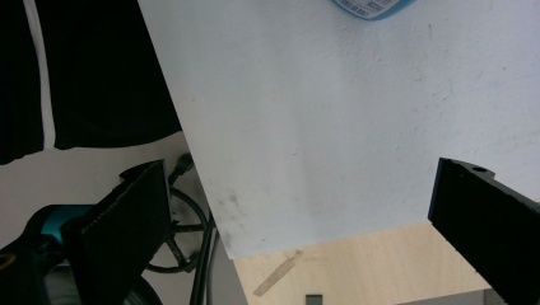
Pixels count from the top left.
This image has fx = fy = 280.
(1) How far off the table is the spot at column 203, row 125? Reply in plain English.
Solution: Its height is 0.000 meters.
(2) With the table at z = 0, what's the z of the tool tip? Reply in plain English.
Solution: I'd estimate 0.156 meters.
